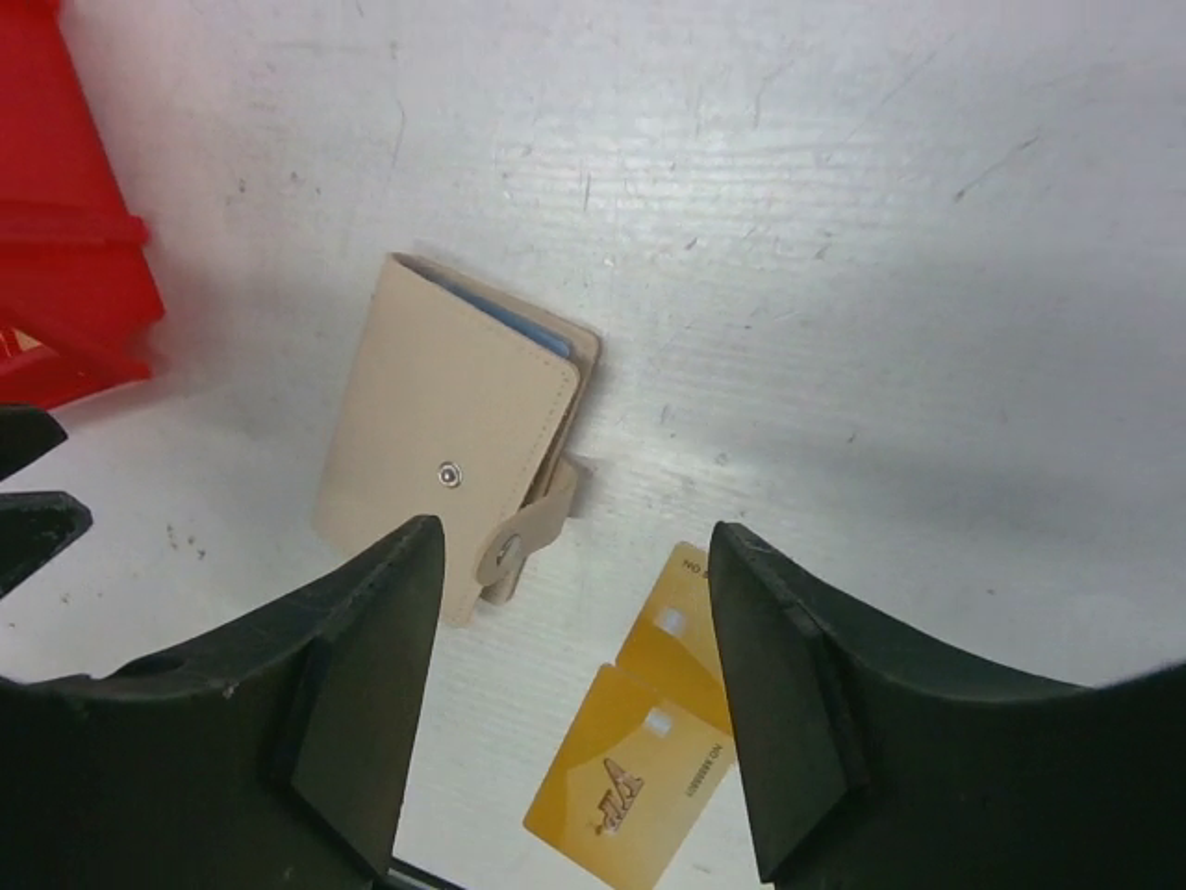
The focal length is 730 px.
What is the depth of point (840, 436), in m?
0.209
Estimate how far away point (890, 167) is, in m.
0.190
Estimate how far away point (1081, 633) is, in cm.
19.8
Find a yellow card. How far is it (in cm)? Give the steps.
Location: (640, 764)
Opposite edges: (561, 744), (692, 824)
Size in the image = √((692 − 561)² + (824 − 744)²) = 153 px
True size ≈ 5.4 cm
Depth = focal length × true size ÷ size in the image = 730 × 5.4 ÷ 153 = 25.8 cm
